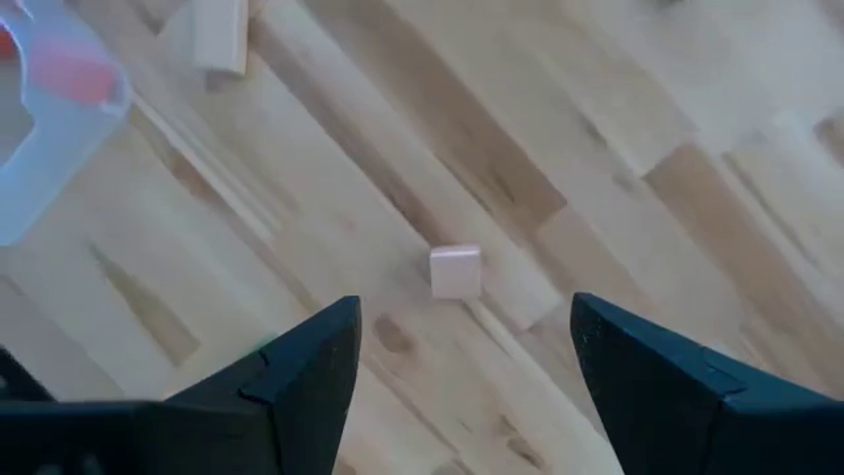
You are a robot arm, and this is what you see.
Along the approach axis, how far is the tan cube at (454, 272) ahead of the jaws? Tell me briefly. Around 147 mm to go.
